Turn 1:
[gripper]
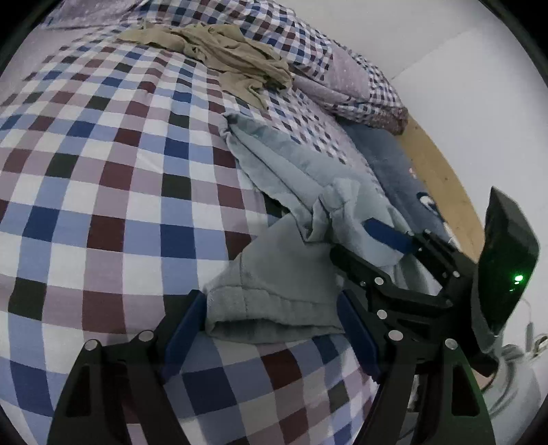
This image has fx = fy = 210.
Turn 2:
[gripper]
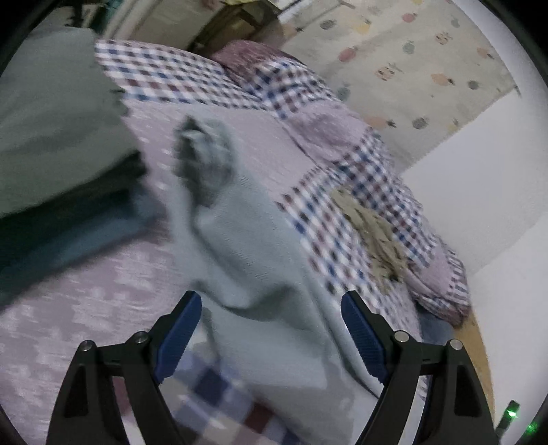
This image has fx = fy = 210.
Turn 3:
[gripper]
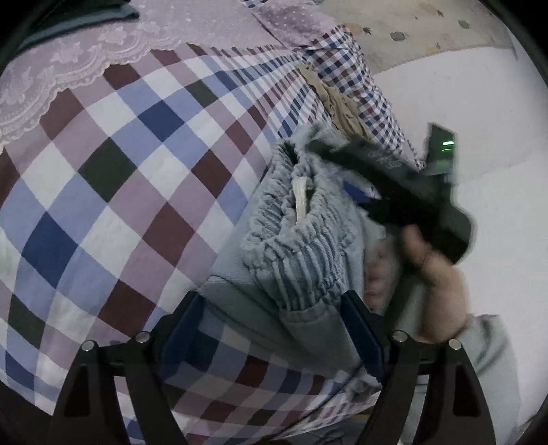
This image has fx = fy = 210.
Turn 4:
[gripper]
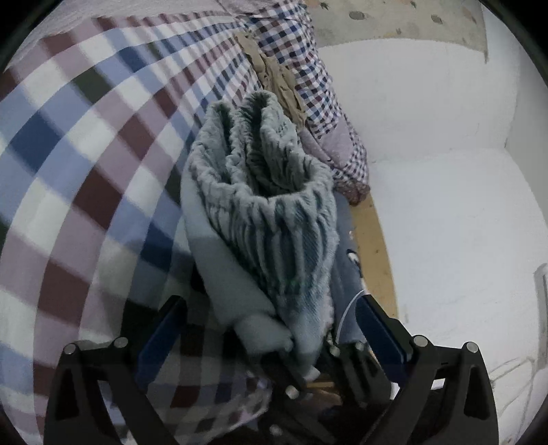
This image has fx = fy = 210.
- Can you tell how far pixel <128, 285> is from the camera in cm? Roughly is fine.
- 9 centimeters, roughly.
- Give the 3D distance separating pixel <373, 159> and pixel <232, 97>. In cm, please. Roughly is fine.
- Straight line: 165 centimeters.
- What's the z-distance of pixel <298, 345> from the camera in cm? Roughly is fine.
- Somewhere near 10 centimeters.
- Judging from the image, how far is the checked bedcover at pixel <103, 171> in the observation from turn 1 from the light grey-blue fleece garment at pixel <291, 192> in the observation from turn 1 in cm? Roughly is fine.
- roughly 16 centimeters
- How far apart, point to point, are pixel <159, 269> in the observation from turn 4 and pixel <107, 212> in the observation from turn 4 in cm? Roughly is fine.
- ~5 centimeters
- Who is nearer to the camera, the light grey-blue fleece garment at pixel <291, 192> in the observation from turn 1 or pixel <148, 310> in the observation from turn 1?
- Pixel <148, 310> in the observation from turn 1 is in front.
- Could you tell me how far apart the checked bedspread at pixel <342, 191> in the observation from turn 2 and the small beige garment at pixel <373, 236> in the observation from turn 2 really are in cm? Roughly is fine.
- 18 centimeters or so.
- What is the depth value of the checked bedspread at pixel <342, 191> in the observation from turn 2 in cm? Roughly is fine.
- About 65 centimeters from the camera.
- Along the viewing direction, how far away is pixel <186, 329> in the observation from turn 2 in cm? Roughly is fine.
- About 9 centimeters.
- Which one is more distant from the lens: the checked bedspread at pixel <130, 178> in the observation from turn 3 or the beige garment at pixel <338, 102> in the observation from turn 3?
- That would be the beige garment.
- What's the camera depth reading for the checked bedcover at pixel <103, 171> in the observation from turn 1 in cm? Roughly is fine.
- The depth is 11 centimeters.
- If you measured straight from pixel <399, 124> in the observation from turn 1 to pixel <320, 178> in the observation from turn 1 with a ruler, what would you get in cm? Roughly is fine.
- That's roughly 104 centimeters.
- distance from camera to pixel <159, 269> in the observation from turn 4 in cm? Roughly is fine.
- Pixel <159, 269> in the observation from turn 4 sits about 11 centimeters away.
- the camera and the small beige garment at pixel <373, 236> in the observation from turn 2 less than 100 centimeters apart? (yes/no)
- Yes
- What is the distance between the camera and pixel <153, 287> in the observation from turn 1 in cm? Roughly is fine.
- Depth: 11 centimeters.
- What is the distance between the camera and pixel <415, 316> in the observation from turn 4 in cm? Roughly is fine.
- The depth is 103 centimeters.
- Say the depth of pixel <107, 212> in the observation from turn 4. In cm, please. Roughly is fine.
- The camera is 8 centimeters from pixel <107, 212> in the observation from turn 4.
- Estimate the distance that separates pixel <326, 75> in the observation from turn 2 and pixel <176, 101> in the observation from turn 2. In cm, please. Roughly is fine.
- They're about 109 centimeters apart.
